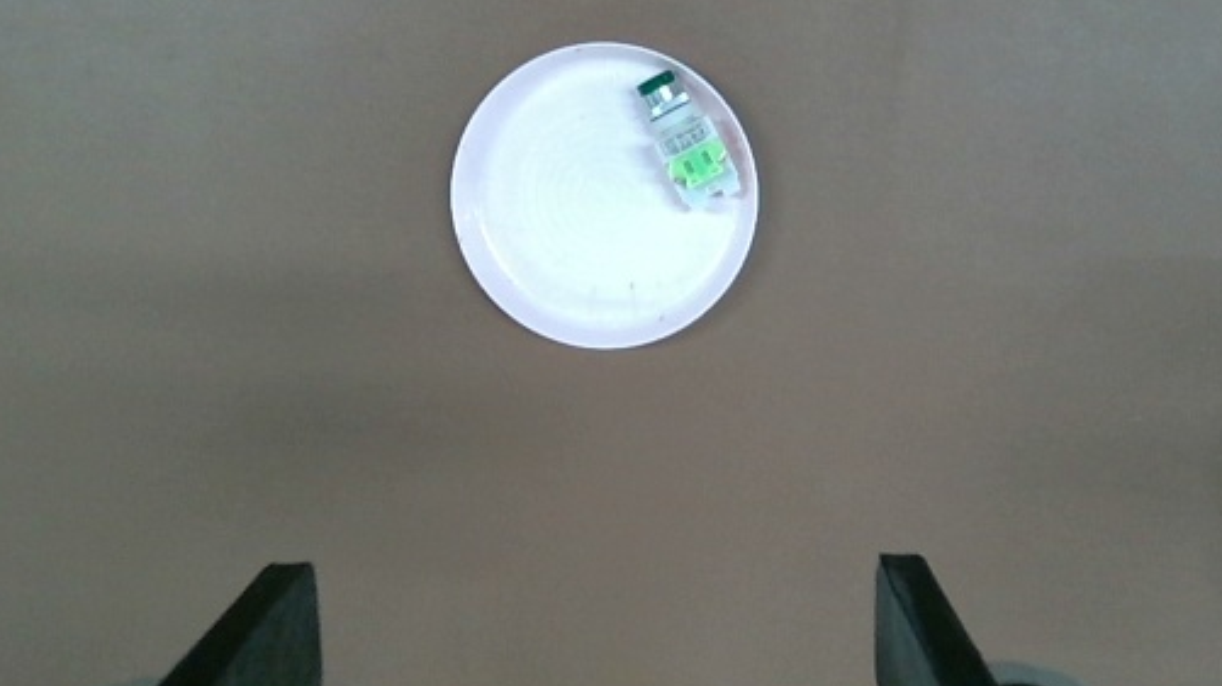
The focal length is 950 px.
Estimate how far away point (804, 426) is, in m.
0.59
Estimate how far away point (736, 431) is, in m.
0.60
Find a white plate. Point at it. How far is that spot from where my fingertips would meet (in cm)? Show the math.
Where the fingertips would meet: pixel (603, 578), depth ≈ 16.4 cm
White plate: pixel (575, 234), depth ≈ 58.2 cm
Ahead = object depth − fingertip depth = 58.2 − 16.4 = 41.8 cm
Right of the fingertips ≈ -4.3 cm
Down from the fingertips ≈ -5.4 cm
Total distance = √(ahead² + right² + down²) = √(41.8² + (-4.3)² + (-5.4)²) = 42.4 cm
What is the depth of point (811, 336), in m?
0.59
